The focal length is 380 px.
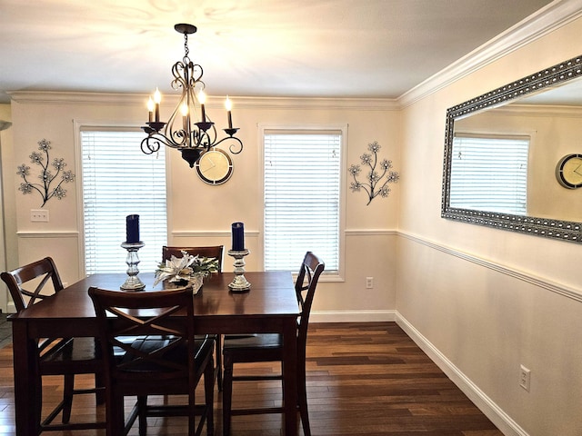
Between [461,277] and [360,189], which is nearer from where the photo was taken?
[461,277]

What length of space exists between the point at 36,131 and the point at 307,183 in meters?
2.69

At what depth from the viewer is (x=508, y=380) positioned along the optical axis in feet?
7.36

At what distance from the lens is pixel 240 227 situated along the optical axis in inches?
89.7

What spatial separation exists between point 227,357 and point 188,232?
201cm

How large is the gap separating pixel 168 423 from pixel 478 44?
303 cm

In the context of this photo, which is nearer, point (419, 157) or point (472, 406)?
point (472, 406)

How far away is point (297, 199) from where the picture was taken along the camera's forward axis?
398cm

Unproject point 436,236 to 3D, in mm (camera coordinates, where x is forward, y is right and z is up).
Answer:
(3148, 1204, -154)

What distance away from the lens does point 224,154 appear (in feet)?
12.5

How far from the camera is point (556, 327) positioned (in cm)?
189

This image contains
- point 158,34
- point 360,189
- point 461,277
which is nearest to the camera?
point 158,34

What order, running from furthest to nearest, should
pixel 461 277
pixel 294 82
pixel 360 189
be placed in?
pixel 360 189 > pixel 294 82 > pixel 461 277

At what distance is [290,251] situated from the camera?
13.1 feet

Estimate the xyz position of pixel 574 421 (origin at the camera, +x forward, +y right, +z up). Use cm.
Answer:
(179, 133, -95)

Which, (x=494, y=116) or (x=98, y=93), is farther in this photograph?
(x=98, y=93)

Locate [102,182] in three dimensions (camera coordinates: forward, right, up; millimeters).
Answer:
(3812, -1884, 359)

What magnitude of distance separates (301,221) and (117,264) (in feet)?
6.35

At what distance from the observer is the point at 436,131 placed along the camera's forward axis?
3.16m

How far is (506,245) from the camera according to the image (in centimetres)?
226

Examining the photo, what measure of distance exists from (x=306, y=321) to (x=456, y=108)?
6.19 feet

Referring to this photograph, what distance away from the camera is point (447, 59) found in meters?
2.68

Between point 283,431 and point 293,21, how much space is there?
235cm
